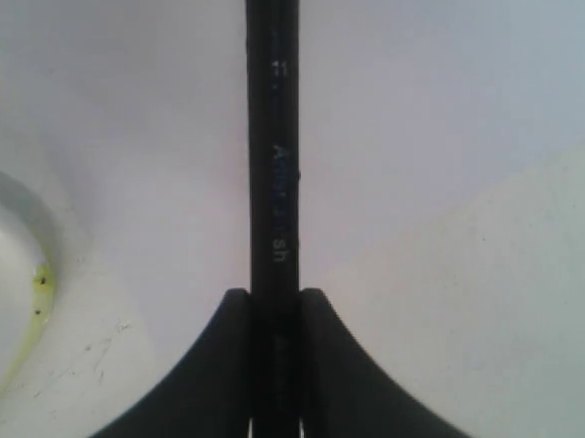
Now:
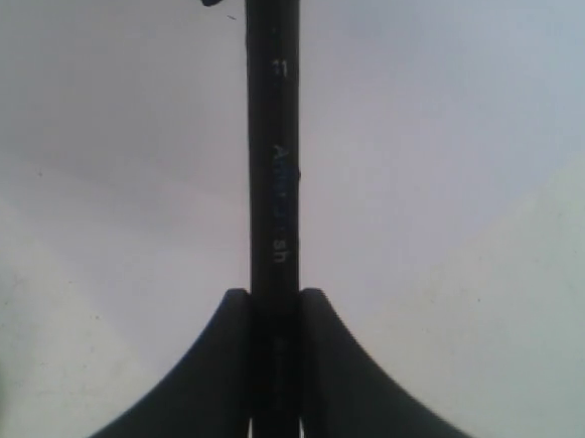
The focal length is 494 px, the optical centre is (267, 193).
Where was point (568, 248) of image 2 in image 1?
[570, 202]
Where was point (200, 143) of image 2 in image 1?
hidden
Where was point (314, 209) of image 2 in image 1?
[350, 139]
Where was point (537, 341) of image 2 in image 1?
[532, 284]
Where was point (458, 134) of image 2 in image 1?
[486, 84]
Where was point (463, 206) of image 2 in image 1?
[482, 152]
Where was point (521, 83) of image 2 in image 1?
[548, 44]
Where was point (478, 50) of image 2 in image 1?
[514, 8]
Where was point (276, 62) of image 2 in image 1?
moved
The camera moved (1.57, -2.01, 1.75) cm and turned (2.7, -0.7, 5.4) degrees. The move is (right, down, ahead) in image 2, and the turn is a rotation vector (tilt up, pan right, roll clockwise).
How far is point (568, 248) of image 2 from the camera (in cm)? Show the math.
Same point in image 1: (570, 202)
Lens distortion: small
Without the rotation = (570, 202) rotated by (-2.7, 0.7, -5.4) degrees = (579, 196)
Parallax in y = 196 - 248 = -52 px
Pixels from centre = 196 - 193 = 3 px
Depth = (focal length · move down - pixels from centre · move ahead) / parallax = (494 · (-2.01) - 3 · 1.75) / (-52) = (-992.94 - 5.25) / (-52) = -998.19 / (-52) = 19.2 cm
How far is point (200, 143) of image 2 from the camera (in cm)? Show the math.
Same point in image 1: hidden, so can't triangulate
Depth by eye ≈ 15.4 cm
